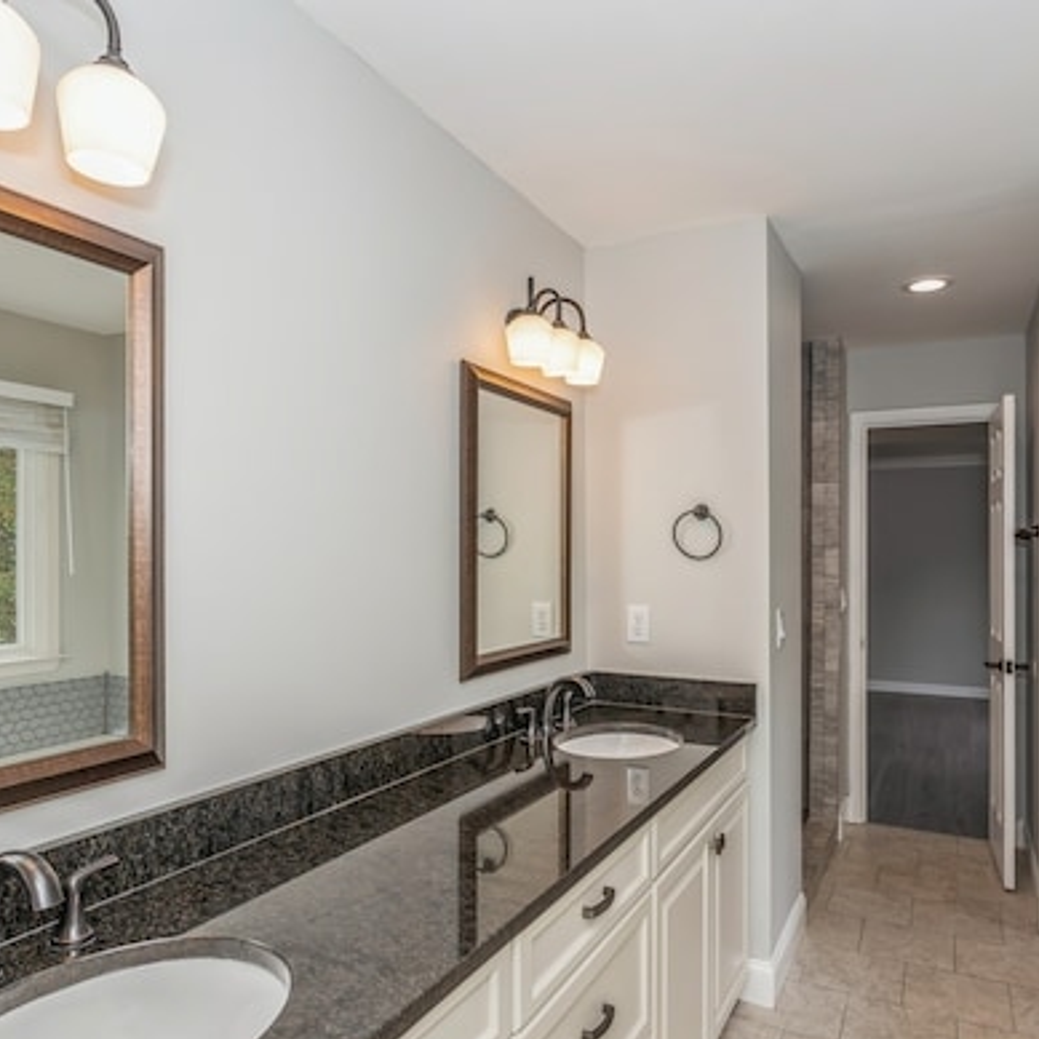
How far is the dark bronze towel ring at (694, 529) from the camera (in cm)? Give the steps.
Edge pixels: (698, 502), (698, 563)
Actual size: about 19.1 cm
Apparent size = 563 - 502 = 61 px
Focal length: about 840 px
Depth = focal length * actual size / apparent size = 840 * 19.1 / 61 = 263.0 cm
